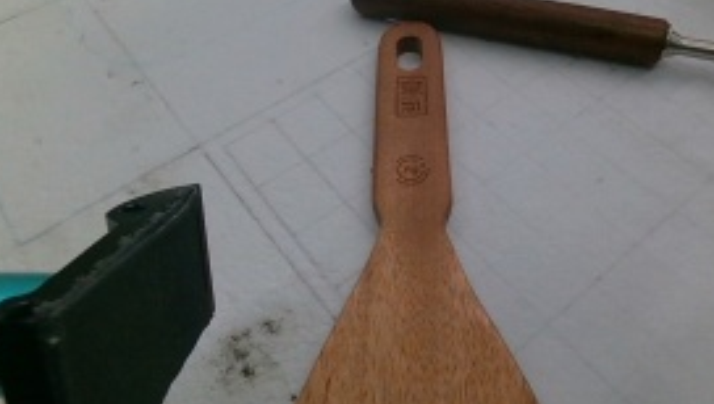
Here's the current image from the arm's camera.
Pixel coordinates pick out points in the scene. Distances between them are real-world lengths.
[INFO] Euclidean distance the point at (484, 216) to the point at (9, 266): 14.8 cm
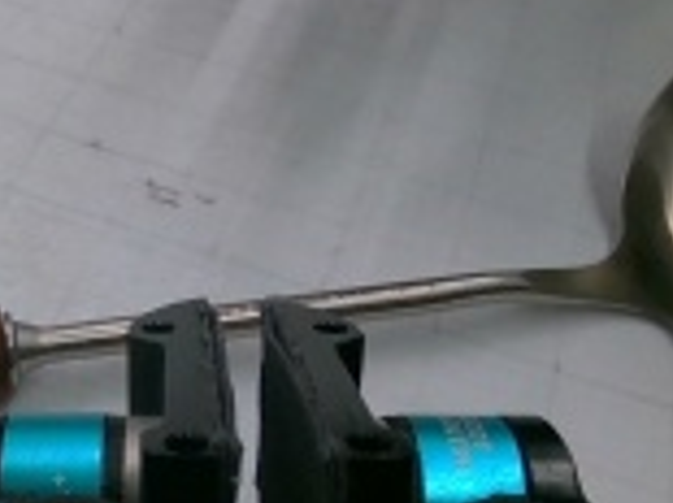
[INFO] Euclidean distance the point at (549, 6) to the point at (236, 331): 14.5 cm
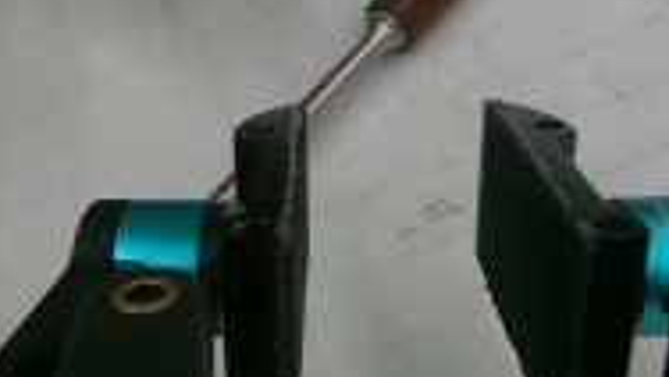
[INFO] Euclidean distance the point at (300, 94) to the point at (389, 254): 6.0 cm
